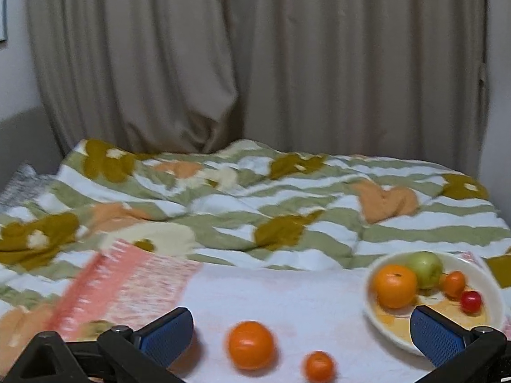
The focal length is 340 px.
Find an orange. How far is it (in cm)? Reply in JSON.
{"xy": [395, 282], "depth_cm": 41.5}
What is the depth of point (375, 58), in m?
1.302
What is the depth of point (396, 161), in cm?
138.6
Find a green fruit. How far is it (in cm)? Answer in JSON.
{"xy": [426, 264], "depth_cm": 44.0}
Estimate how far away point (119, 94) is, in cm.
130.0
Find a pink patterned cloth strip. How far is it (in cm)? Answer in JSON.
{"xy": [131, 286], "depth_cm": 47.9}
